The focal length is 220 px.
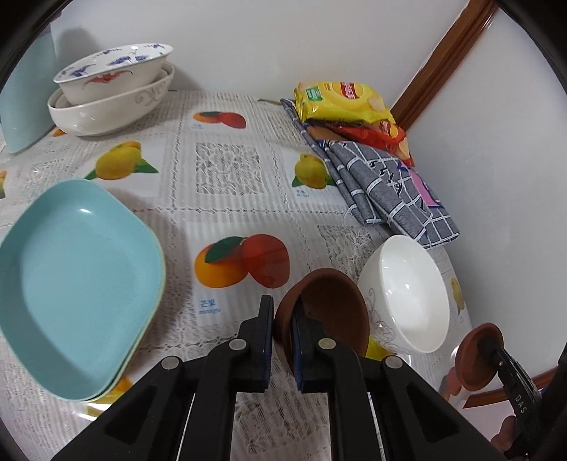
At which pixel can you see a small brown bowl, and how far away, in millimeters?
[330, 304], 128 millimeters

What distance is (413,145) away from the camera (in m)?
0.497

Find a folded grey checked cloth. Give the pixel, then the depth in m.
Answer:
(383,184), 0.244 m

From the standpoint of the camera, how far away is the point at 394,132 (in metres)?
0.372

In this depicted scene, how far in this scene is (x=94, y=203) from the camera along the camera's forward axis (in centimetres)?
12.3

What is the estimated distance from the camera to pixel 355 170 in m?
0.258

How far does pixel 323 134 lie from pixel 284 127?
0.070 meters

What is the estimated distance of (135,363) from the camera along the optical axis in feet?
0.370

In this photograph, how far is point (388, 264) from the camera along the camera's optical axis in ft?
0.699

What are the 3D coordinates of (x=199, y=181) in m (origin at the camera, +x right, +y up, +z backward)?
(-0.083, 0.068, -0.208)

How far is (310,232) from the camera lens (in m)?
0.230

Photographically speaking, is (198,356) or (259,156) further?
(259,156)

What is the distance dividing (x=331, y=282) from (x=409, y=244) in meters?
0.137

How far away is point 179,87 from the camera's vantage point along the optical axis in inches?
11.69

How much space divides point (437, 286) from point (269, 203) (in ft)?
0.705

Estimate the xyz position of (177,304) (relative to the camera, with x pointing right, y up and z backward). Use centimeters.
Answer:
(-7.7, -4.3, -14.7)

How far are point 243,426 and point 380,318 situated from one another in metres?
0.135

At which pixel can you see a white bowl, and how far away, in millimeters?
(408, 294), 221 millimeters

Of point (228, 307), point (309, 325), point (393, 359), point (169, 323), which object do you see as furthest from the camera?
point (228, 307)

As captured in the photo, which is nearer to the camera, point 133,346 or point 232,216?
point 133,346
